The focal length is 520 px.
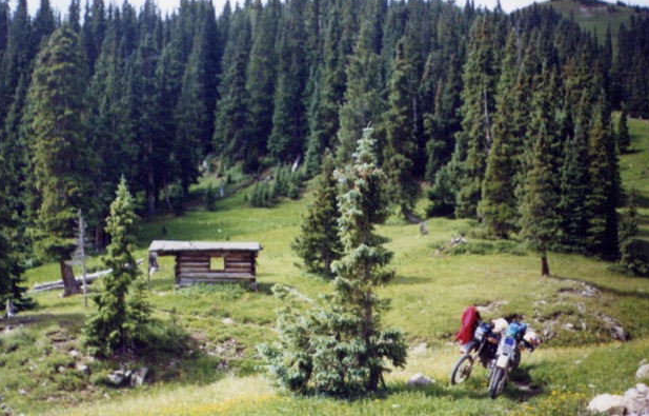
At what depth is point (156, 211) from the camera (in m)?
60.2

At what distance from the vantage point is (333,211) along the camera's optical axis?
35725mm

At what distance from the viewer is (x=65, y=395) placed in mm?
19141

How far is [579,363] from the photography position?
15.5m

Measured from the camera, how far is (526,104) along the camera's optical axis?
56.1 m

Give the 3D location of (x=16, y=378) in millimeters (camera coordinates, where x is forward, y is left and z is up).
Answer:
(18938, 11592, -6411)

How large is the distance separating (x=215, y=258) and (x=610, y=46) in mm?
64687

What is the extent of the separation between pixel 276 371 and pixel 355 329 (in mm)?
2628

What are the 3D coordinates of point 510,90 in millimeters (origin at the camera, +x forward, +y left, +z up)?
(58401, -20314, 12829)

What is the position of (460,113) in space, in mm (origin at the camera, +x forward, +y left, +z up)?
(69068, -17593, 12250)

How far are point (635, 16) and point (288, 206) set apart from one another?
126 ft

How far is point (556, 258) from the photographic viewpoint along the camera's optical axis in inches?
1283

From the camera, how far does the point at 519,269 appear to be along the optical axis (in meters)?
32.9

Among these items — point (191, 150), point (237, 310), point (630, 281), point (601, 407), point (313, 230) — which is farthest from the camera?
point (191, 150)

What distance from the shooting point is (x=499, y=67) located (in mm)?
65325

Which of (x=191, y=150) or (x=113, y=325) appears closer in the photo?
(x=113, y=325)

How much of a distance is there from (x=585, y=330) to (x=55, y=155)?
104 ft

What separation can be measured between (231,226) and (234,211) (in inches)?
325

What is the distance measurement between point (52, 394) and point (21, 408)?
1.50 meters

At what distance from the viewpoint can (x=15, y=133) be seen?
40920mm

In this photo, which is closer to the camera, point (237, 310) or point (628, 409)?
point (628, 409)

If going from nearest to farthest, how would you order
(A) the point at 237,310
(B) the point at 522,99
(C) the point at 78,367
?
1. (C) the point at 78,367
2. (A) the point at 237,310
3. (B) the point at 522,99
